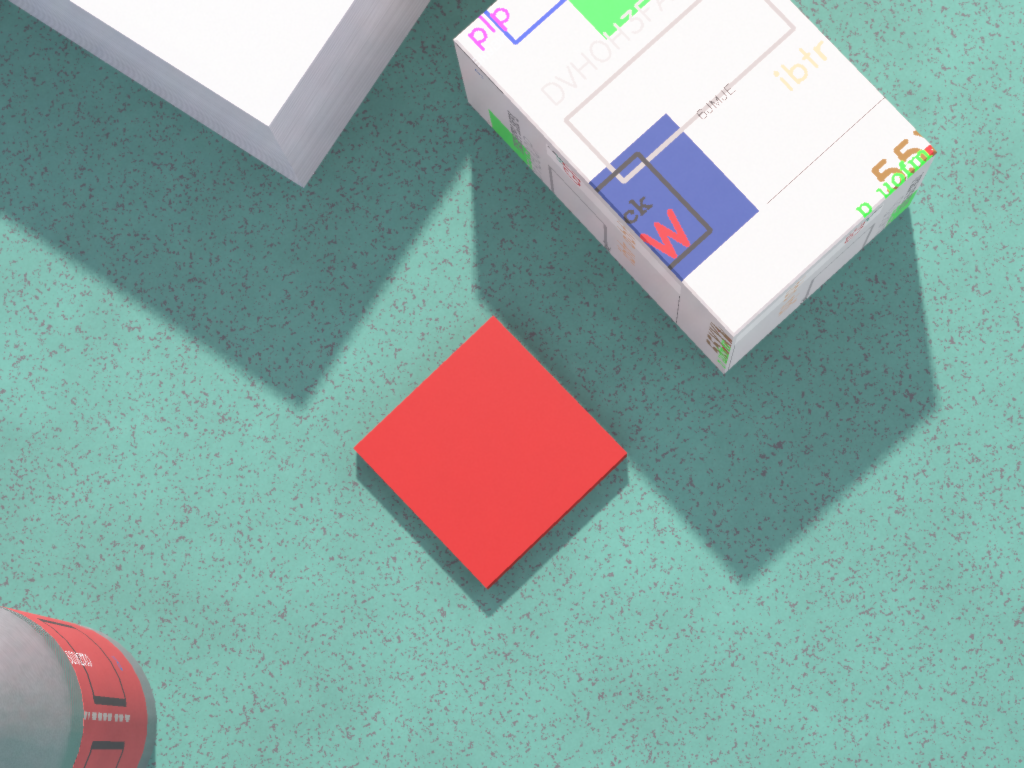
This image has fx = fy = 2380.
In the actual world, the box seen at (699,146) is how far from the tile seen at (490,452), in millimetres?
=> 117 mm
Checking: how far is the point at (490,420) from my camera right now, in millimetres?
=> 724 mm
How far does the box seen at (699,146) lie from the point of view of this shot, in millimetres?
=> 674 mm
